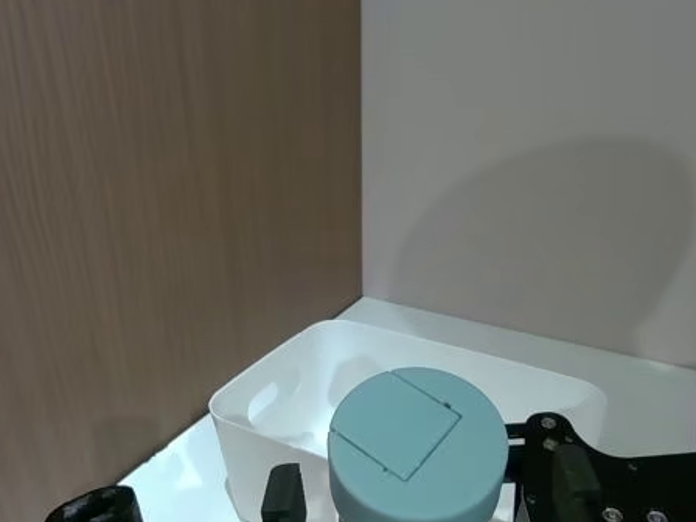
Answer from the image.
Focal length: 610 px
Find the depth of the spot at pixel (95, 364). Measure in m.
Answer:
0.550
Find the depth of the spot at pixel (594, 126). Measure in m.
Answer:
0.702
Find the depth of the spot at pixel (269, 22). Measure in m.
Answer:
0.665
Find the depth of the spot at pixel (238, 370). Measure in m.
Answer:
0.728
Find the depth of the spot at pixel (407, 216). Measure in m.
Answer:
0.875
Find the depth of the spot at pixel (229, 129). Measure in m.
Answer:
0.642
